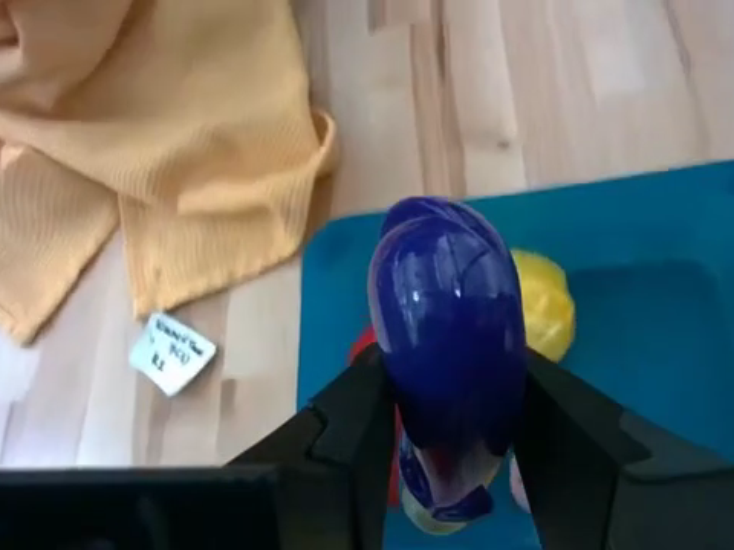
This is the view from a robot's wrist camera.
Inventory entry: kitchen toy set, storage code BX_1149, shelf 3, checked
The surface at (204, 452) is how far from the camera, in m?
0.273 meters.

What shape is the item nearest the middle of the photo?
Long and rounded, like an oval

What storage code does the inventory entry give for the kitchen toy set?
BX_1149

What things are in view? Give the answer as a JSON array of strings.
["orange cloth", "small white label with handwriting", "teal-blue tray or bin", "glossy dark purple object", "yellow object", "red object", "black gripper", "wooden tabletop"]

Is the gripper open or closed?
The gripper is closed on an object.

